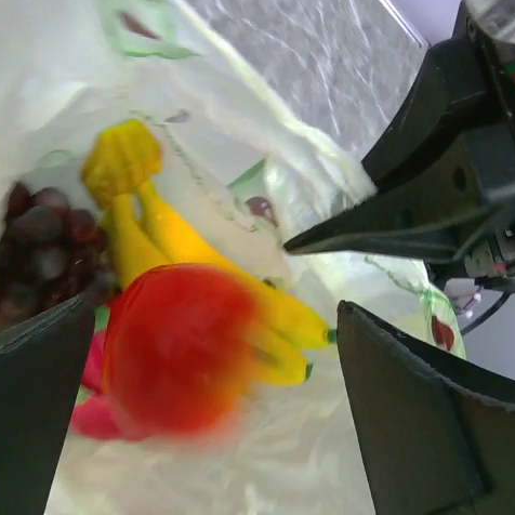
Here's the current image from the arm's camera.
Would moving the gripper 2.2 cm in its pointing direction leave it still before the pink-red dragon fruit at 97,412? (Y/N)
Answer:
N
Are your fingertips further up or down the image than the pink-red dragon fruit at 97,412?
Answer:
In the image, the fingertips appear further up.
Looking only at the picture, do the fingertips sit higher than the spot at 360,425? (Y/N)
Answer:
Y.
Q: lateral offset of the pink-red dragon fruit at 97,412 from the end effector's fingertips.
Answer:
It's 8 cm to the left.
